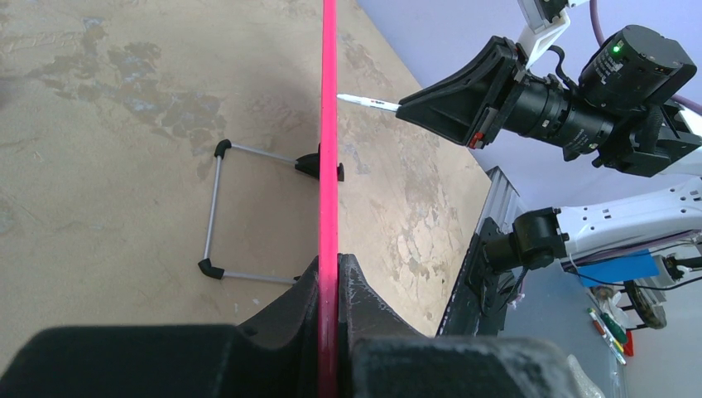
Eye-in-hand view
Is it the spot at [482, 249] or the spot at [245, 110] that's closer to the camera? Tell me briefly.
The spot at [245, 110] is closest.
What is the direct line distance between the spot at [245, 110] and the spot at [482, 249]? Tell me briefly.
I'd say 19.1in.
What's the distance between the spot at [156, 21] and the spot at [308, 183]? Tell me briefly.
Approximately 10.1in.
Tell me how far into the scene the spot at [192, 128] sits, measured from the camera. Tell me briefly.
It's roughly 15.2in from the lens.
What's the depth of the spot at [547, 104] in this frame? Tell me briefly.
Roughly 13.5in.
